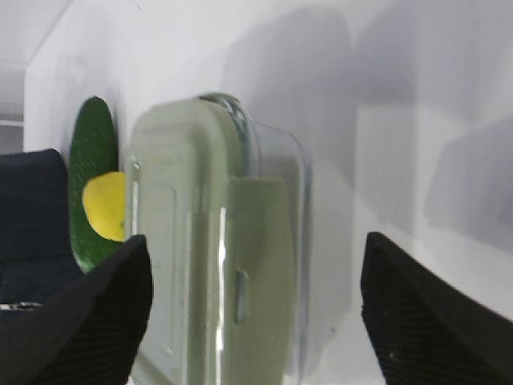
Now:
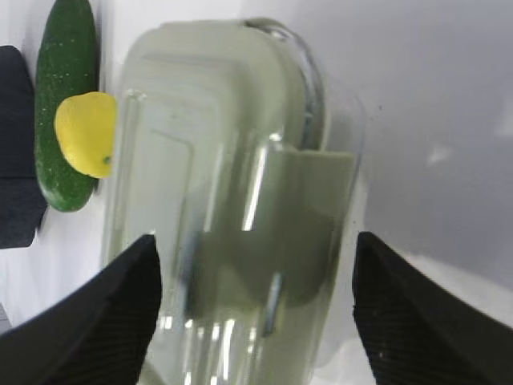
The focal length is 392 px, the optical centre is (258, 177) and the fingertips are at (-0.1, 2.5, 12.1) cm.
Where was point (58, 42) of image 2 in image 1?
[84, 138]
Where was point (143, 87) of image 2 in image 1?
[142, 153]
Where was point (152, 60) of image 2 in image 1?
[146, 133]
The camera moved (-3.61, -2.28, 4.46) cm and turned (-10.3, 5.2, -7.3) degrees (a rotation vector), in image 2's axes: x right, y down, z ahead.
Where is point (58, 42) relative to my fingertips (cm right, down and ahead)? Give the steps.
Same point in image 1: (84, 138)
Lens distortion: small, but there's too little parallax to triangulate reliably
Depth by eye ≈ 30.3 cm
Right of the camera ≈ -15.2 cm
Down from the camera ≈ -10.3 cm
Offset = (right, down, depth) - fingertips = (-15.2, -10.3, 30.3) - (-0.1, 2.5, 12.1) = (-15.1, -12.8, 18.2) cm
Between the fingers? no
